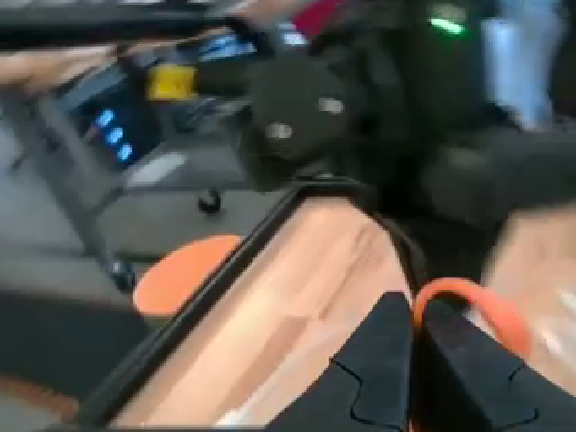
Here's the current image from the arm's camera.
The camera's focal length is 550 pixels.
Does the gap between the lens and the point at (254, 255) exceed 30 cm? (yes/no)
yes
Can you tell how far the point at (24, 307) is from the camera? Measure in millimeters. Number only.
2608
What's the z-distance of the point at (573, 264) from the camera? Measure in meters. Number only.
0.451
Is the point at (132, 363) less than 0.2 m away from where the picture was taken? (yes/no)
no
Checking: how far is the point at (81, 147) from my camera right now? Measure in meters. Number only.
3.562
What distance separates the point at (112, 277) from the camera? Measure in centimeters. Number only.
242.2
